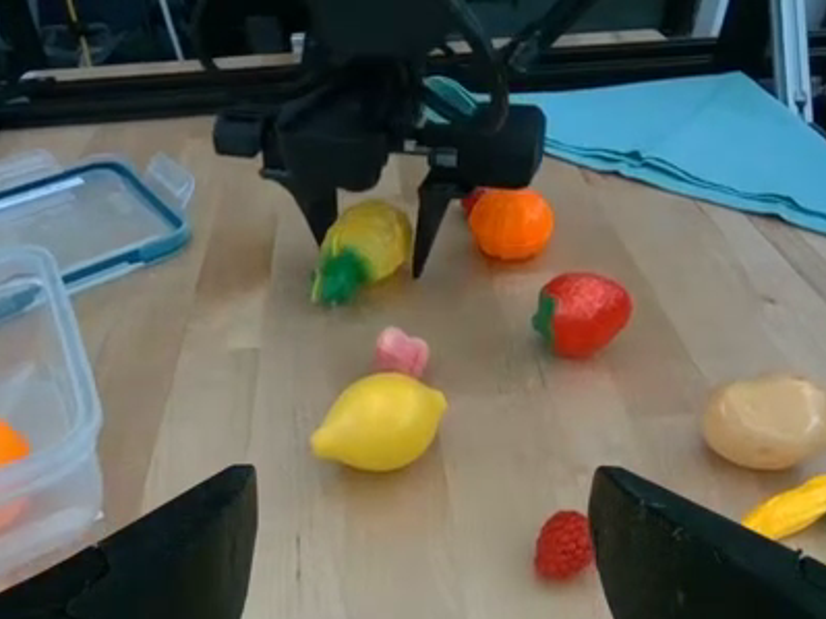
The horizontal and vertical correction to target the red strawberry seen at (564, 549) is 6.6 cm to the right and 9.5 cm down.
In the pointing direction, the distance still to close between the jaws and the red strawberry seen at (564, 549) is 12.6 cm.
From the fingertips, the distance to the orange toy fruit seen at (510, 216) comes to 34.1 cm.
